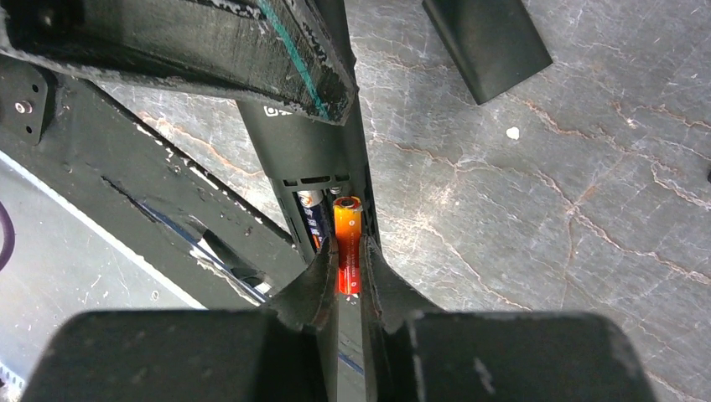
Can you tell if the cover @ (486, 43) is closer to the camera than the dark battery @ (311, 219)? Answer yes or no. no
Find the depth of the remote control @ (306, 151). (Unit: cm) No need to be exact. 12cm
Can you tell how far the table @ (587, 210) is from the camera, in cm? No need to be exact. 20cm
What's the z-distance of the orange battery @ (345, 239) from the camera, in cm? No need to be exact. 13cm
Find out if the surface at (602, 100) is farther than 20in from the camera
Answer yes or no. no
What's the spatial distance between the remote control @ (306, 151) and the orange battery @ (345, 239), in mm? 36mm
